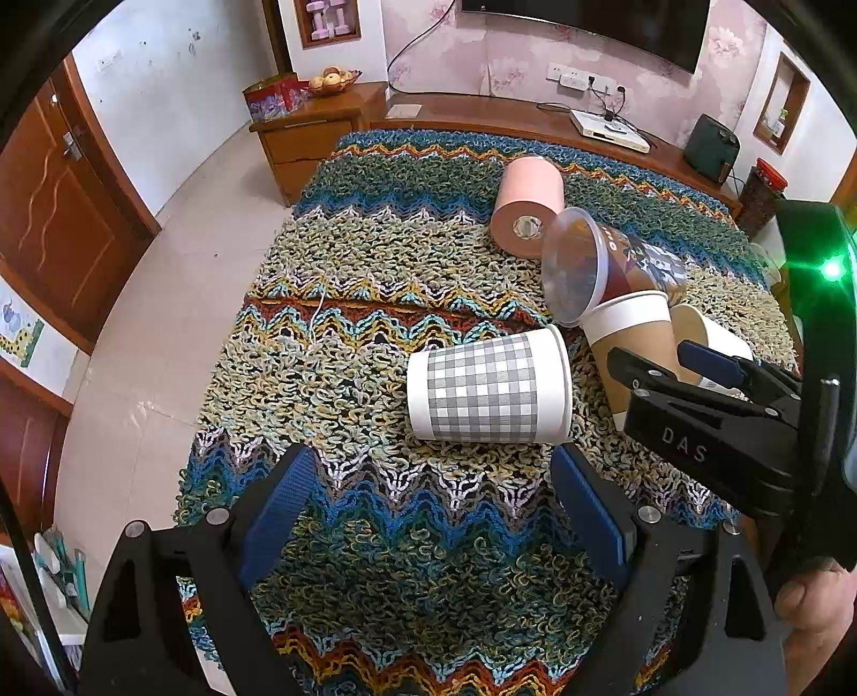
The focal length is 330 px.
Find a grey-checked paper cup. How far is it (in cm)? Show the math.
Location: (485, 393)
Endpoints: (407, 395), (571, 383)
Apparent size = sqrt((571 - 407)**2 + (395 - 383)**2) = 164 px
True size ~ 8.4 cm
Depth = focal length * true size / apparent size = 330 * 8.4 / 164 = 16.9 cm
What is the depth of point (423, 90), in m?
1.174
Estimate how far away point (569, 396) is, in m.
0.151
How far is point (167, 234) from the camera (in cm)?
135.7
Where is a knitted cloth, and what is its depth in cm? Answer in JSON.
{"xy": [375, 278], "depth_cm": 27.5}
